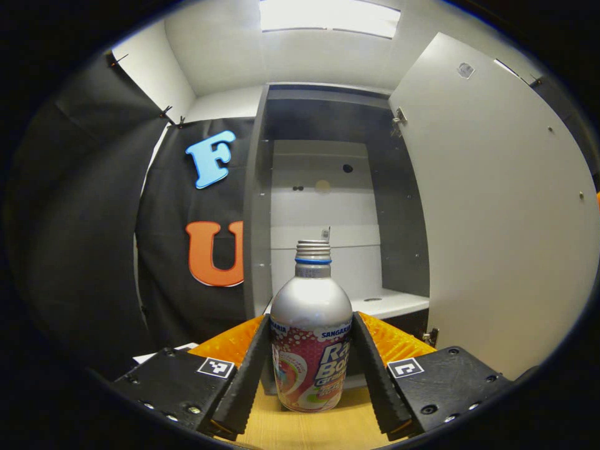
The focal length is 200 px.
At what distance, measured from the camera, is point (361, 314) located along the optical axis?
13.0cm

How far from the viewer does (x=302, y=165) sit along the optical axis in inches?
24.52

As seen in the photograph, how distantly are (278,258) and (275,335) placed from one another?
43.1cm

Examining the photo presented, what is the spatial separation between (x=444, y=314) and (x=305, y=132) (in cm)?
67.9

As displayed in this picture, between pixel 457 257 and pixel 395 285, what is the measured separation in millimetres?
247

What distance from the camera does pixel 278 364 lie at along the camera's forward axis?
11.2 centimetres

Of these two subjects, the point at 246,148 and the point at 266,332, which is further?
the point at 246,148

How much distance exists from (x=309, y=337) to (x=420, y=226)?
0.366 meters

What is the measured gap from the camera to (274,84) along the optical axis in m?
0.408

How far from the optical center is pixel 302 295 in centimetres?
11.4

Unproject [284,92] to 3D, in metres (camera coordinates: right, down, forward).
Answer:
(-0.051, -0.391, 0.415)

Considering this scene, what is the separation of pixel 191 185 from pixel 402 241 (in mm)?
851

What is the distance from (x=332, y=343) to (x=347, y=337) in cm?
1.5

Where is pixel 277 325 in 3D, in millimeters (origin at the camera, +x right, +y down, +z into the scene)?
(-15, 71, 111)

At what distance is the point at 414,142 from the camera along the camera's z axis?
35.5 cm

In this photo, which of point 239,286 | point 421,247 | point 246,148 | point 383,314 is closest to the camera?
point 383,314

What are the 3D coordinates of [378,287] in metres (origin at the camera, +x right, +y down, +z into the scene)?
(0.233, 0.216, 0.542)

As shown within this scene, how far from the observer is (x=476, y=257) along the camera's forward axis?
0.207 m

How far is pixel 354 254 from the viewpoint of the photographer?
55.6cm

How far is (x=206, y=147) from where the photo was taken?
86.9cm

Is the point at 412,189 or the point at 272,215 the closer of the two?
the point at 412,189

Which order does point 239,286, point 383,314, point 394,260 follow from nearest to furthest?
1. point 383,314
2. point 394,260
3. point 239,286
